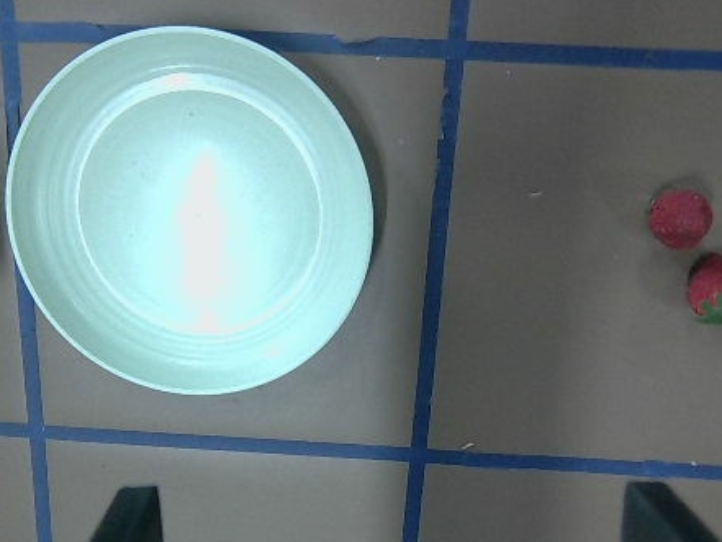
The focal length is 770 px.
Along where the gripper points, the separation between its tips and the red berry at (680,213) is 258 mm.
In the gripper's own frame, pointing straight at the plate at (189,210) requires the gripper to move up.
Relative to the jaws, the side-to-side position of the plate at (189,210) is 100 mm left.
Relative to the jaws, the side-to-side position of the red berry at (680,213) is 163 mm right.
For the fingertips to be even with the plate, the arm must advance 283 mm.
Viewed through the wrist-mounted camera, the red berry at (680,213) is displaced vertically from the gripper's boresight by 40 mm up.
